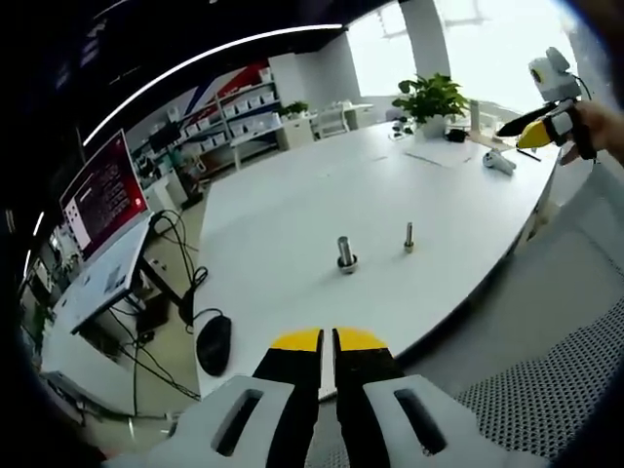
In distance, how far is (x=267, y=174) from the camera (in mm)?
905

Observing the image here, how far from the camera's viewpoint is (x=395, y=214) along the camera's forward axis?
1.491ft

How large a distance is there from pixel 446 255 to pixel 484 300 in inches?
4.40

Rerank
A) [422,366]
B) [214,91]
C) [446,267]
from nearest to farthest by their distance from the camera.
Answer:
[422,366]
[446,267]
[214,91]

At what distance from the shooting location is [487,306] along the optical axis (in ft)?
0.78

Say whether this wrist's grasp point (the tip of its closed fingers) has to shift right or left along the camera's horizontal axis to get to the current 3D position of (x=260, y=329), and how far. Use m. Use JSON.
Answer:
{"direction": "left", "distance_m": 0.101}

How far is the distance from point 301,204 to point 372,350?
0.53 metres

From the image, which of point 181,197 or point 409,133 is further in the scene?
point 181,197

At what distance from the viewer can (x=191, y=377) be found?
0.91 m

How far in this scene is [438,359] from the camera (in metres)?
0.21

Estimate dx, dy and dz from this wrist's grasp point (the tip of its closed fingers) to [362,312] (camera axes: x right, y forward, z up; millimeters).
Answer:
(59, 166, -63)

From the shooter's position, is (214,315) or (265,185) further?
(265,185)

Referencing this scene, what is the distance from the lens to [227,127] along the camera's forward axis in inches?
168.54

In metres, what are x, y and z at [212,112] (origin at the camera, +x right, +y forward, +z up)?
(-2.888, 4.015, 3.185)

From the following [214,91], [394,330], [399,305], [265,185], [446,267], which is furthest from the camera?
[214,91]

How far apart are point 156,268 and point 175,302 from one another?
195.9 centimetres

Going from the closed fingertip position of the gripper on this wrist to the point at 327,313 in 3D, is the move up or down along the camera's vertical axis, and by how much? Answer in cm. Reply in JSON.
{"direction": "down", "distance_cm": 6.9}

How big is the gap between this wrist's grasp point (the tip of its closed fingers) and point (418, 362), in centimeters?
19.6

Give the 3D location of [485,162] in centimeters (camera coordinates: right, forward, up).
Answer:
(58.3, 54.1, 26.8)

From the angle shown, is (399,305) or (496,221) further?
(496,221)

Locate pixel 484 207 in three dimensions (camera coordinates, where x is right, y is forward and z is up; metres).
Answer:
(0.399, 0.396, 0.073)

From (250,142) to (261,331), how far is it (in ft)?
17.66

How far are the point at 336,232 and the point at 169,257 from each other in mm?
2668

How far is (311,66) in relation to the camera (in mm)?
4102

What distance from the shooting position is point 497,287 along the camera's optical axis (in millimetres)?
253

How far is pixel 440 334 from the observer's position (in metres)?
0.23

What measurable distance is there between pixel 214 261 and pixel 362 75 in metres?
4.54
